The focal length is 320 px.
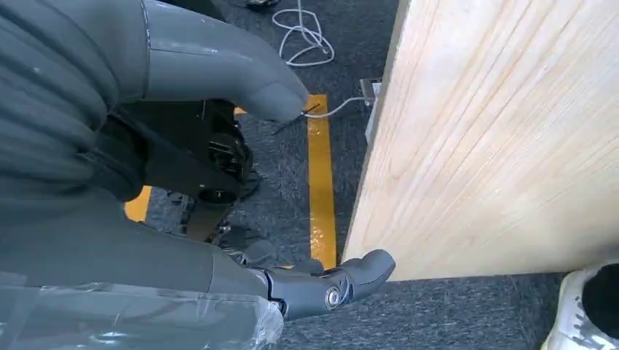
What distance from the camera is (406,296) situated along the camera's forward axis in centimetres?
68.7

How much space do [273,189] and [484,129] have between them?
616 millimetres

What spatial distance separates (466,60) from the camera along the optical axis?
0.174 metres

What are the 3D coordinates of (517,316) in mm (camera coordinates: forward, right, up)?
(674, 448, -301)

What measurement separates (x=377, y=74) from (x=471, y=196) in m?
0.764

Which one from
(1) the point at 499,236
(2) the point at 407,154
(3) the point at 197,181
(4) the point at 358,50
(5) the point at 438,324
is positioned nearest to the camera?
(2) the point at 407,154

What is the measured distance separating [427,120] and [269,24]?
1041mm

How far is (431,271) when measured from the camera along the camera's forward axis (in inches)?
25.30

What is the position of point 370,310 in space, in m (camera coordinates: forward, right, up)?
(0.671, 0.128, -0.284)

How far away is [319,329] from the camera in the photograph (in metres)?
0.648

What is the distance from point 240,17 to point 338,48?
37.4 cm

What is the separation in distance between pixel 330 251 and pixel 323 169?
21.8 cm

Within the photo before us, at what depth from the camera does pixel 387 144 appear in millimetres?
242

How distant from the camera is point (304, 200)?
792 millimetres

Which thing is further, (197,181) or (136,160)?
(197,181)

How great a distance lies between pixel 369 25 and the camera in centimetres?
112.9

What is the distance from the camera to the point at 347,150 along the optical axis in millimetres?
868

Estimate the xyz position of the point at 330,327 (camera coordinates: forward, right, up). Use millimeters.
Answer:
(651, 42, -310)

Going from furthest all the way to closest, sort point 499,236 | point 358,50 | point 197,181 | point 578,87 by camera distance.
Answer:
point 358,50 → point 499,236 → point 197,181 → point 578,87

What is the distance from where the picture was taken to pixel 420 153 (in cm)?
25.6

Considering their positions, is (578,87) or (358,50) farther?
(358,50)

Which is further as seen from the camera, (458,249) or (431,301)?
(431,301)

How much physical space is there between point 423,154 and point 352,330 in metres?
0.517
